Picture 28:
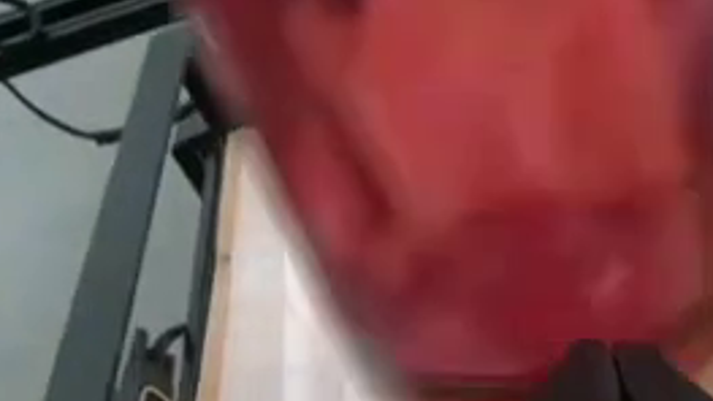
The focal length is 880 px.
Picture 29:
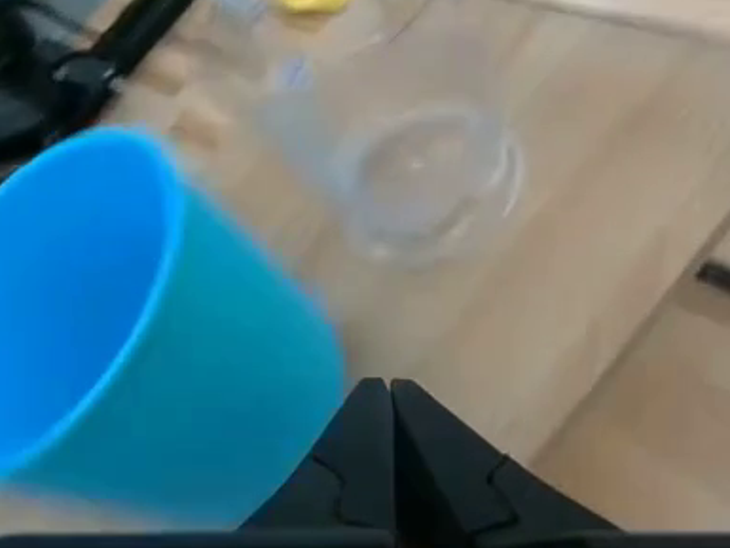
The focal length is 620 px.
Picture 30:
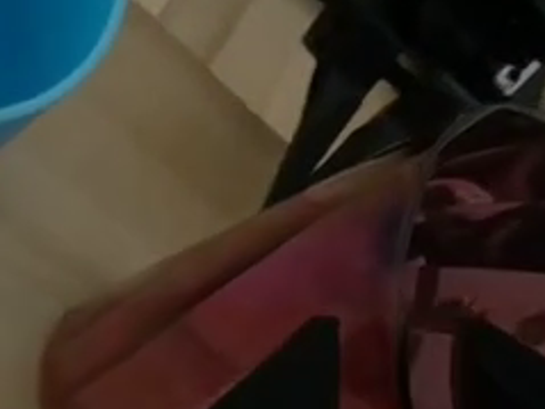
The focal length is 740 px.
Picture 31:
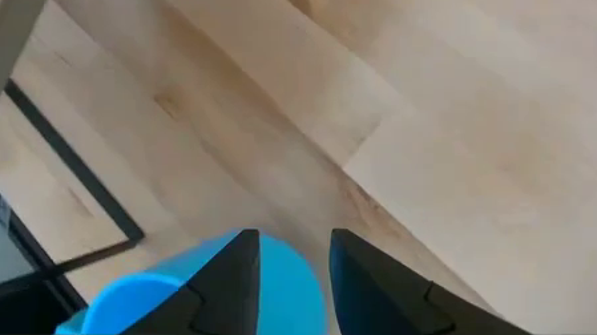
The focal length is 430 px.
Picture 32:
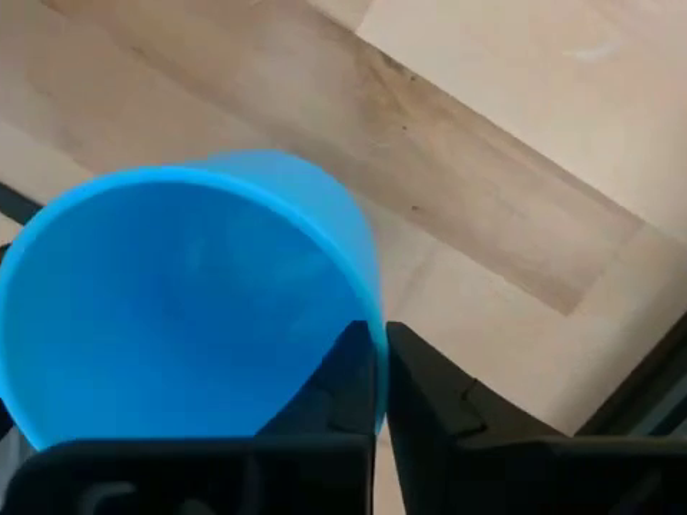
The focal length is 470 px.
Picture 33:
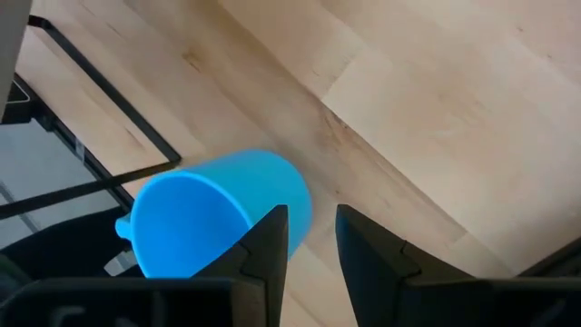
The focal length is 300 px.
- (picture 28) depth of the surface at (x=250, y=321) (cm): 19.4
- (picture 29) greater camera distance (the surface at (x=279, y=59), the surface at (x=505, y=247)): surface at (x=279, y=59)
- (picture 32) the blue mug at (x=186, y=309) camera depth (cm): 14.8
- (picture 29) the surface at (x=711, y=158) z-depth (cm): 18.2
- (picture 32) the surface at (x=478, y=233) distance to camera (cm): 17.6
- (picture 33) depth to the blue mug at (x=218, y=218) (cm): 22.6
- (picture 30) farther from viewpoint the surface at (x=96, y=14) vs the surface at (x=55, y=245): surface at (x=55, y=245)
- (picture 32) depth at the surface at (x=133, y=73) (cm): 16.5
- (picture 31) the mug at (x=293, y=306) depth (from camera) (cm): 19.0
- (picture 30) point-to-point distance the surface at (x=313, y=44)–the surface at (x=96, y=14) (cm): 11.0
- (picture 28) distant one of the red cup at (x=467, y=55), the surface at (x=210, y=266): surface at (x=210, y=266)
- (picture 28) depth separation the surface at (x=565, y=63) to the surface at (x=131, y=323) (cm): 4.8
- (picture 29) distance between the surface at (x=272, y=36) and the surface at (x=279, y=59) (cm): 3.9
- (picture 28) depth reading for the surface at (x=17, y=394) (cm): 177.0
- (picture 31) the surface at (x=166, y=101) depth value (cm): 24.9
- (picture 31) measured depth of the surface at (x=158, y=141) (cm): 25.3
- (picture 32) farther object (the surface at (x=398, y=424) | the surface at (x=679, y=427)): surface at (x=679, y=427)
